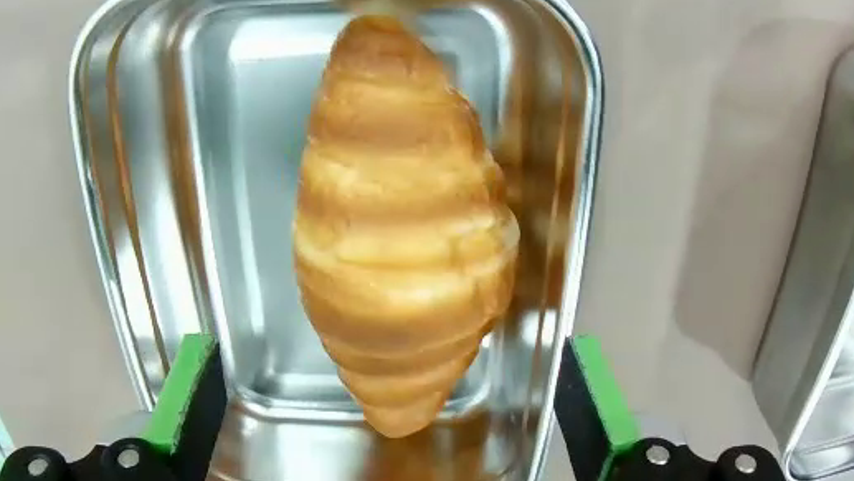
Width across the croissant, please. Tell me briefly. Maybe 6.3 centimetres.
How far is the steel container from where the picture was taken? Tell me briefly. Close to 15.9 centimetres.
